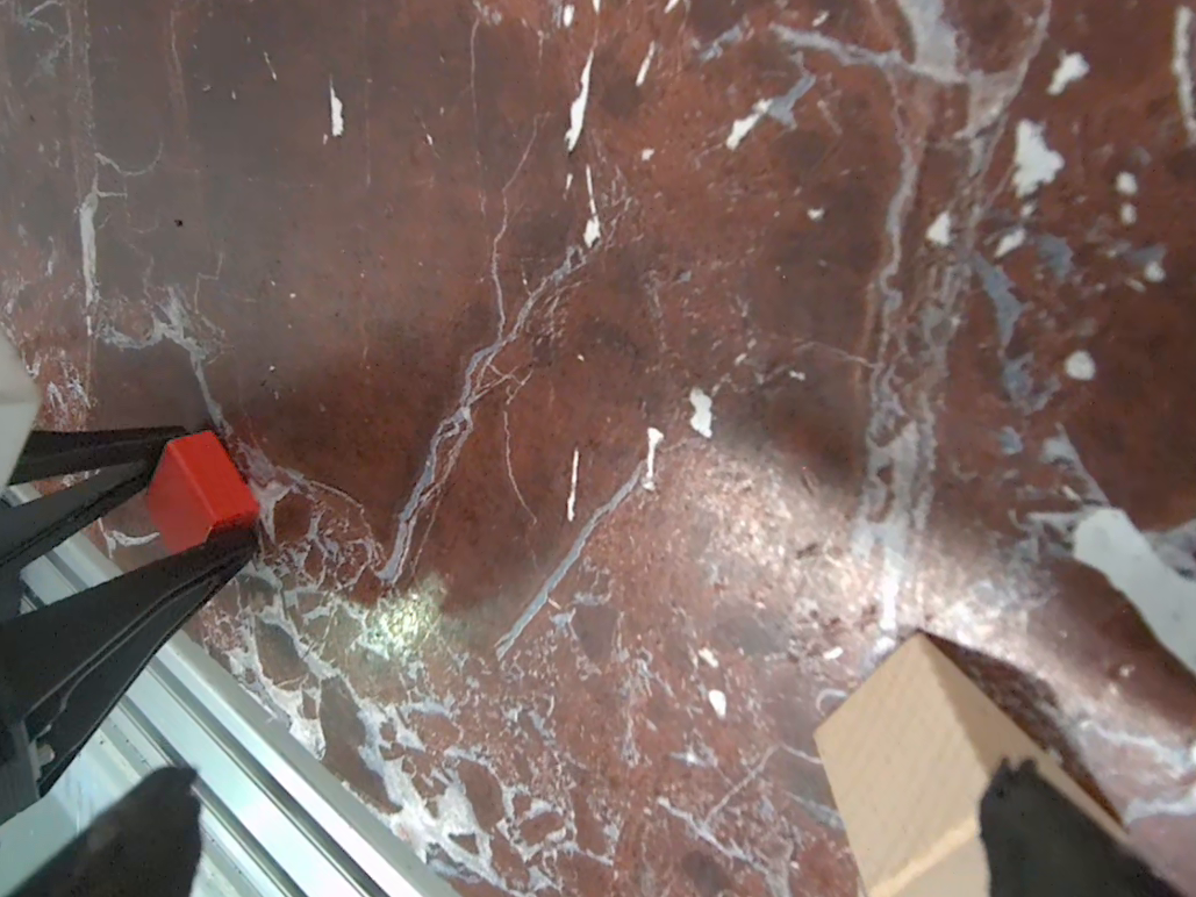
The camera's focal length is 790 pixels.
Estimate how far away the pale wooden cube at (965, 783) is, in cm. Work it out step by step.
True span ≈ 3.5 cm
Edge pixels: (862, 886), (1021, 728)
Span in pixels = √((1021 - 862)² + (886 - 728)²) = 224 px
Depth = focal length × true span / span in pixels = 790 × 3.5 / 224 = 12.3 cm
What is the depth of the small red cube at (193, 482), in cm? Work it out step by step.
True span ≈ 3.1 cm
Edge pixels: (178, 439), (213, 534)
Span in pixels = √((213 - 178)² + (534 - 439)²) = 101 px
Depth = focal length × true span / span in pixels = 790 × 3.1 / 101 = 24.2 cm
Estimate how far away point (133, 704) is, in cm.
30.8
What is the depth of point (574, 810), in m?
0.18
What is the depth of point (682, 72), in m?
0.14
